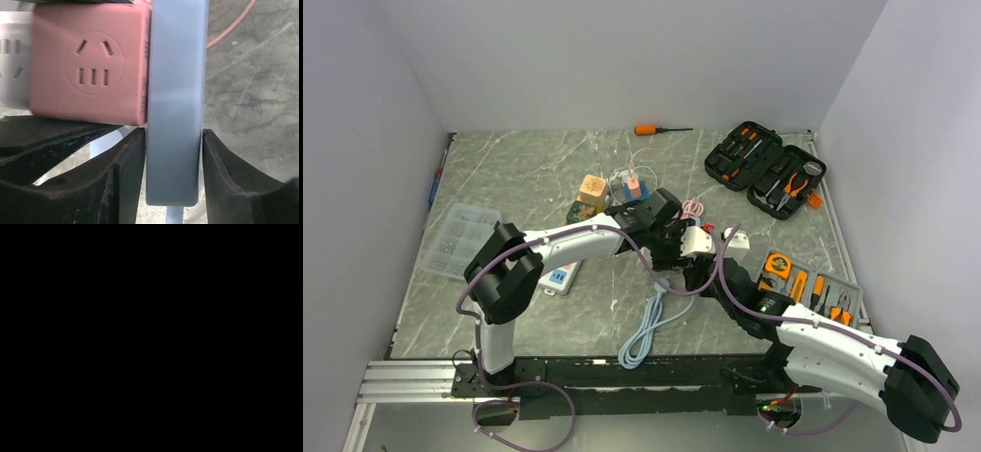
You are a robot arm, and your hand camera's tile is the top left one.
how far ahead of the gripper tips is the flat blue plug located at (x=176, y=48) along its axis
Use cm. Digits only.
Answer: 2
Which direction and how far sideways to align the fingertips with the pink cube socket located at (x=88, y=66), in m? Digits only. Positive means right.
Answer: -0.04
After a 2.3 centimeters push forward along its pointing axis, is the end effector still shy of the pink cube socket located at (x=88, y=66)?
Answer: Nope
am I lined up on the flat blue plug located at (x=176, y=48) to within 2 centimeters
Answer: Nope
